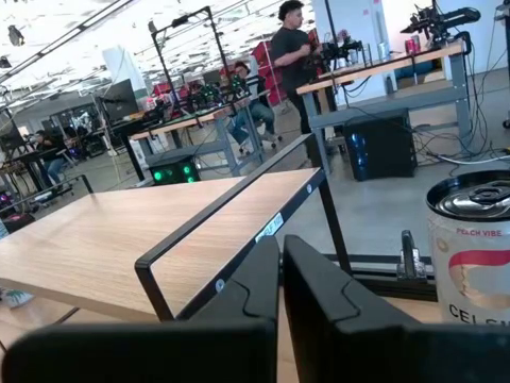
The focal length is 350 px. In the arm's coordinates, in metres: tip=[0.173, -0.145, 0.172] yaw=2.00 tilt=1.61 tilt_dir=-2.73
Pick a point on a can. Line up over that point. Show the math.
Can: at (497, 216)
Where the gripper would land: (315, 351)
Gap right in the picture ≈ 0.091 m
Gap up in the picture ≈ 0.040 m
Picture right, in the arm's axes = (cos(yaw), sin(yaw)) = (cos(2.00), sin(2.00)) = (-0.416, 0.909)
Picture up, in the arm's axes = (-sin(yaw), cos(yaw)) = (-0.909, -0.416)
Move = gap right × picture right + gap up × picture up = 0.091 × (-0.416, 0.909) + 0.040 × (-0.909, -0.416) = (-0.074, 0.066) m
New position = tip + move = (0.173, -0.145) + (-0.074, 0.066) = (0.099, -0.079) m
Length of the move = √((-0.074)² + 0.066²) = 0.099 m
Lined up before moving (within 0.02 m)? 0.099 ≥ 0.02, so no
